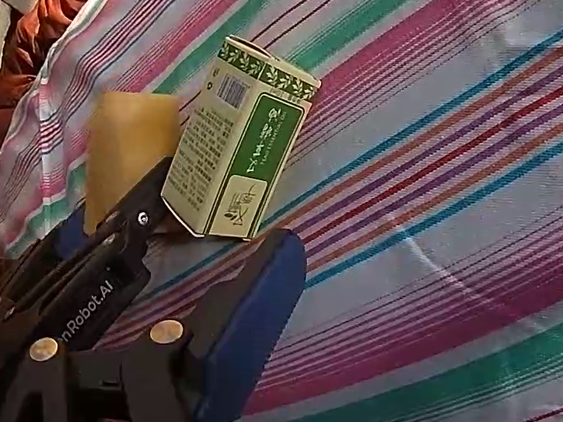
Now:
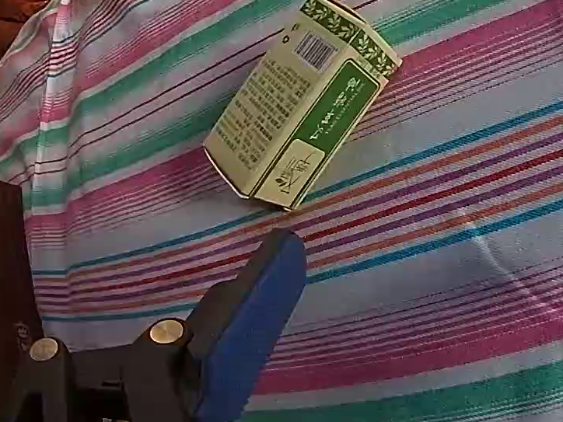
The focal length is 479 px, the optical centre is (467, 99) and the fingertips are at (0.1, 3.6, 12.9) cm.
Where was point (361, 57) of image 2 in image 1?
[274, 88]
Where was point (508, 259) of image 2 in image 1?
[439, 255]
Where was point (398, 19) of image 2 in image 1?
[313, 42]
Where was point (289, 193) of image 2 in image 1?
[243, 225]
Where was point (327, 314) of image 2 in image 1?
[296, 329]
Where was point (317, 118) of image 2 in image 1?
[248, 152]
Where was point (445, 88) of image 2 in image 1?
[360, 101]
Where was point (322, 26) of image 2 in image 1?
[235, 68]
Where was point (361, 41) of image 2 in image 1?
[269, 74]
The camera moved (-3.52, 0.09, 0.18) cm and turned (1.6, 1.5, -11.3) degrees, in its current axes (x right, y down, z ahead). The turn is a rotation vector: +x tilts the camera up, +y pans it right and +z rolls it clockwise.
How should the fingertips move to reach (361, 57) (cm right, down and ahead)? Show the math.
Same point in image 1: (274, 88)
Lens distortion: too large to triangulate
Estimated depth: about 15.5 cm
Right of the camera = (x - centre x) * depth / focal length = (361 - 467) * 15.5 / 479 = -3.4 cm
Down from the camera = (y - centre y) * depth / focal length = (57 - 99) * 15.5 / 479 = -1.4 cm
From the fingertips = (right, down, depth) - fingertips = (-3.4, -1.4, 15.5) - (0.1, 3.6, 12.9) = (-3.5, -5.0, 2.6) cm
Is that point where the fingertips would close? no
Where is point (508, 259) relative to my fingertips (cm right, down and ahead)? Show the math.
Same point in image 1: (439, 255)
Lens distortion: small
Corrected for the turn = (439, 255) rotated by (-1.6, -1.5, 11.3) degrees = (394, 260)
Shift in x = 394 - 508 = -114 px
Pixels from centre = 394 - 467 = -73 px
Depth = (focal length * move right - pixels from centre * move ahead) / shift = (479 * (-3.52) - (-73) * 0.18) / (-114) = (-1686.08 - (-13.14)) / (-114) = -1672.94 / (-114) = 14.7 cm
Right of the camera: about 1.3 cm
Down from the camera: about 5.1 cm
From the fingertips = (right, down, depth) - fingertips = (1.3, 5.1, 14.7) - (0.1, 3.6, 12.9) = (1.2, 1.5, 1.8) cm
Is that point where the fingertips would close? no
